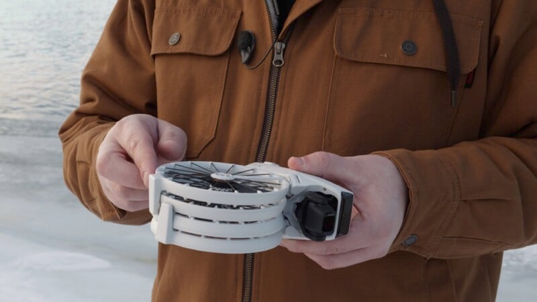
how far is the drone camera at (x=317, y=215) from the pocket flap at (x=399, y=29) in real life
Give it in centimeters. Number only.
=> 25.6
Which of the two, the drone camera or the pocket flap at (x=399, y=29), is further from the camera?
=> pocket flap
The chest pocket at (x=393, y=80) to the white drone body at (x=243, y=205), how far (centimeters)? Number only.
=> 24.9
Find the distance between the jacket cuff at (x=424, y=198) and the spot at (x=421, y=64). Give it in centimeters. Number only.
=> 15.7
What's the depth to the chest pocket at (x=393, y=80) (centimeters)? Number only.
=> 88.7
If I'm looking through this camera, how far away is the jacket cuff at (x=424, y=198) (centimeters)? Number only.
=> 80.2
Can you tell how far the spot at (x=421, y=64) is from the camera (centimeters)? Number only.
=> 88.3
